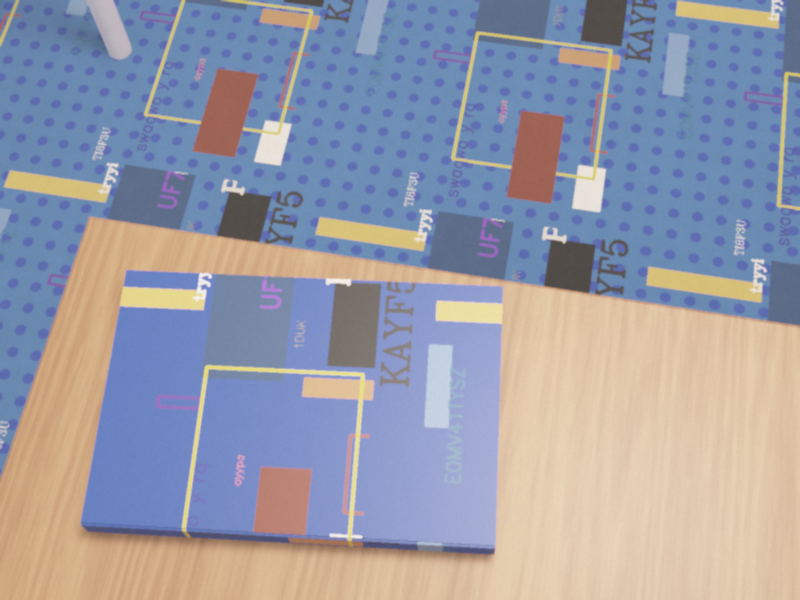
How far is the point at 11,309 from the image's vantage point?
1.25m

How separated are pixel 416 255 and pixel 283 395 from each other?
0.78 metres

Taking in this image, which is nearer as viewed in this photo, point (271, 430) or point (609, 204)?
point (271, 430)

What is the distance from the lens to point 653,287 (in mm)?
1233

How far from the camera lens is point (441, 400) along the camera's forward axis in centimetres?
48.6

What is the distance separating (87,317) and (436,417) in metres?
0.17

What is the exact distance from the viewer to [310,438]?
1.579ft

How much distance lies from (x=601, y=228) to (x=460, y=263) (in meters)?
0.16

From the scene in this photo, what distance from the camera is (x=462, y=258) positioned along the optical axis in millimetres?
1255

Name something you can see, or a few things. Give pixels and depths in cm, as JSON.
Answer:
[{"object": "book", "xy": [301, 412], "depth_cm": 48.6}]

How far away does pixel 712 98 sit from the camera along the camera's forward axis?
1332 millimetres

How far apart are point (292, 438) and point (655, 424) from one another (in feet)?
0.51

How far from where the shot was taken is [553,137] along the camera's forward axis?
1317 mm

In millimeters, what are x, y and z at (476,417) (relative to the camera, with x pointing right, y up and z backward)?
(32, -50, -483)

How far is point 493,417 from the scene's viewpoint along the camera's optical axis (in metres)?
0.48

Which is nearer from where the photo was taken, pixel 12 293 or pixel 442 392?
pixel 442 392

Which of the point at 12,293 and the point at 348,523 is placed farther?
the point at 12,293

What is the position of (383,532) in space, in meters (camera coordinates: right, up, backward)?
(-0.007, -0.094, -0.464)
